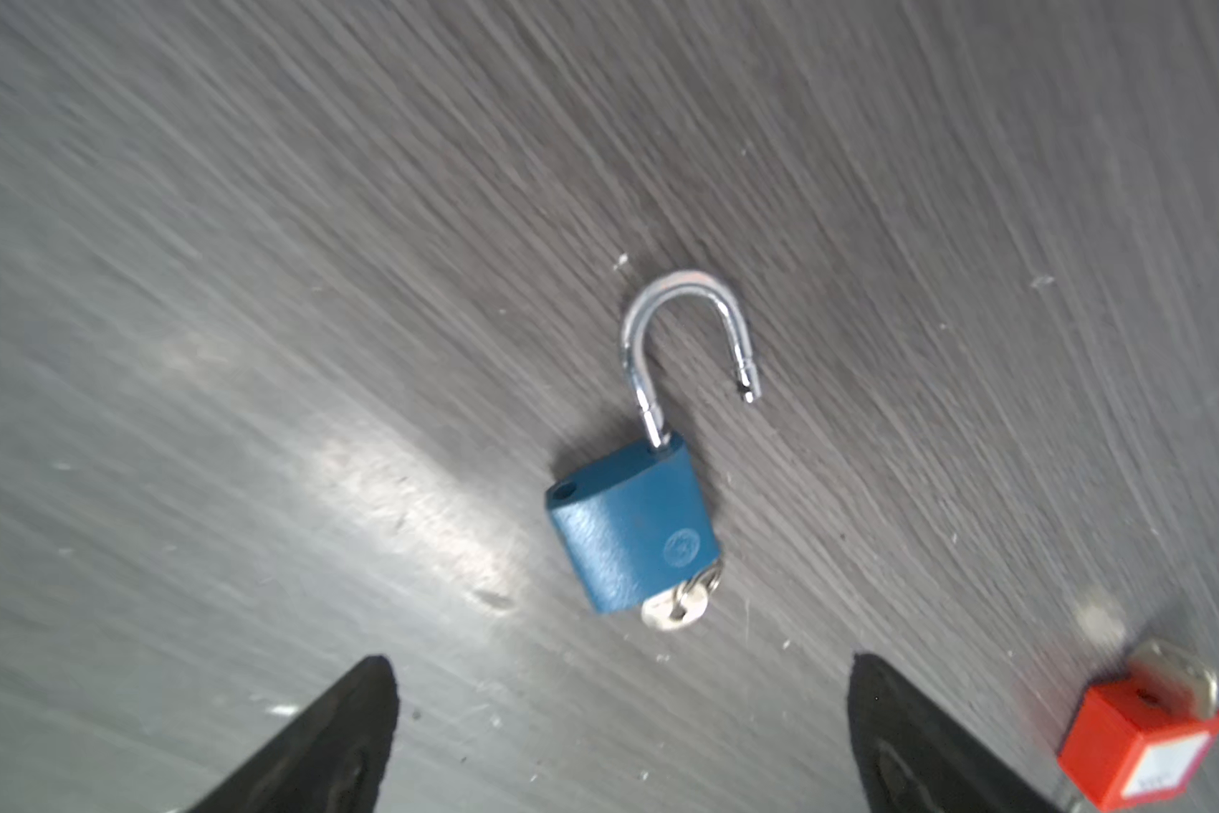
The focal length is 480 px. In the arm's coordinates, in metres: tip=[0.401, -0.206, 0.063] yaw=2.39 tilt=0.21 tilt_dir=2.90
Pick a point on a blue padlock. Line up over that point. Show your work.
Blue padlock: at (628, 512)
Going straight down, the gripper lands at: (588, 579)
Gap right in the image: about 0.010 m
Gap up in the image: about 0.017 m
Image right, in the arm's axes = (cos(yaw), sin(yaw)) = (cos(2.39), sin(2.39)) = (-0.731, 0.683)
Image up, in the arm's axes = (-sin(yaw), cos(yaw)) = (-0.683, -0.731)
Move = gap right * image right + gap up * image up = 0.010 * (-0.731, 0.683) + 0.017 * (-0.683, -0.731) = (-0.019, -0.006) m
New position = tip + move = (0.401, -0.206) + (-0.019, -0.006) = (0.382, -0.212) m
Distance to move = sqrt((-0.019)^2 + (-0.006)^2) = 0.01992 m
Lined up before the move (within 0.02 m)? 0.01992 < 0.02, so yes
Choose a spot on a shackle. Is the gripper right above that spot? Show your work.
Shackle: at (691, 282)
Going straight down, the gripper lands at: (588, 579)
Gap right in the image: about 0.026 m
Gap up in the image: about 0.067 m
Image right, in the arm's axes = (cos(yaw), sin(yaw)) = (cos(2.39), sin(2.39)) = (-0.731, 0.683)
Image up, in the arm's axes = (-sin(yaw), cos(yaw)) = (-0.683, -0.731)
Move = gap right * image right + gap up * image up = 0.026 * (-0.731, 0.683) + 0.067 * (-0.683, -0.731) = (-0.065, -0.031) m
New position = tip + move = (0.401, -0.206) + (-0.065, -0.031) = (0.336, -0.237) m
Distance to move = sqrt((-0.065)^2 + (-0.031)^2) = 0.072 m
Lined up (within 0.02 m)? 0.072 >= 0.02, so no
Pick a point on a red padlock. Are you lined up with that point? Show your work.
Red padlock: at (1149, 721)
Going straight down, the gripper lands at: (588, 579)
Gap right in the image: about 0.211 m
Gap up in the image: about -0.088 m
Image right, in the arm's axes = (cos(yaw), sin(yaw)) = (cos(2.39), sin(2.39)) = (-0.731, 0.683)
Image up, in the arm's axes = (-sin(yaw), cos(yaw)) = (-0.683, -0.731)
Move = gap right * image right + gap up * image up = 0.211 * (-0.731, 0.683) + (-0.088) * (-0.683, -0.731) = (-0.094, 0.208) m
New position = tip + move = (0.401, -0.206) + (-0.094, 0.208) = (0.307, 0.002) m
Distance to move = sqrt((-0.094)^2 + 0.208^2) = 0.228 m
Lined up (within 0.02 m)? 0.228 >= 0.02, so no
